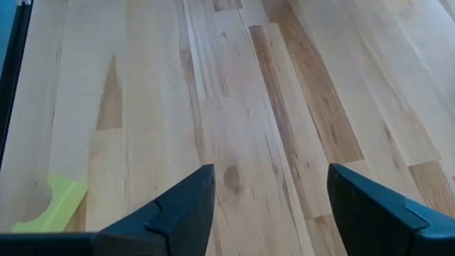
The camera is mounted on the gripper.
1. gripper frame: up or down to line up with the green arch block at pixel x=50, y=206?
Go down.
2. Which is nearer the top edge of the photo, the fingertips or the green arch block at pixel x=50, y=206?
The fingertips are closer to the top edge than the green arch block at pixel x=50, y=206.
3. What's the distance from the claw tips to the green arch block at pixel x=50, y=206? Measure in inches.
The gap is 10 inches.
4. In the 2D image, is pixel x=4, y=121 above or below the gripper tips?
In the 2D image, pixel x=4, y=121 is above the gripper tips.
